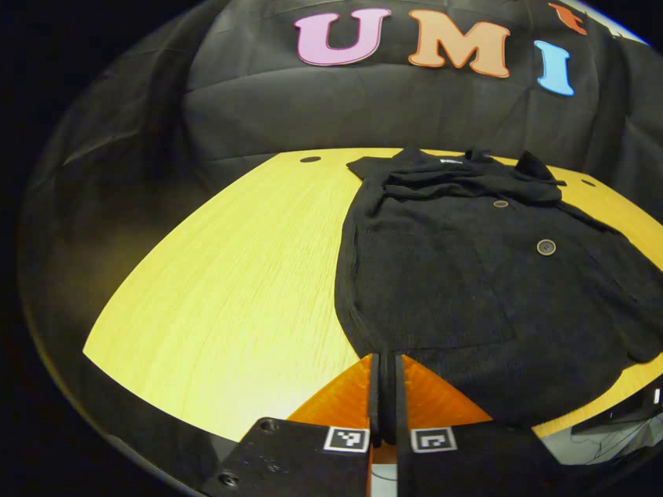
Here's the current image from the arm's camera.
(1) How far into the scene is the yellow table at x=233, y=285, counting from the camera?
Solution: It's about 20.8 centimeters away.
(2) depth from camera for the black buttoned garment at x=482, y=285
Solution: Its depth is about 16.3 centimeters.
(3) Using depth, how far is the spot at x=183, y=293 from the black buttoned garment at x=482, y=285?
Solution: Best guess: 26.6 centimeters.
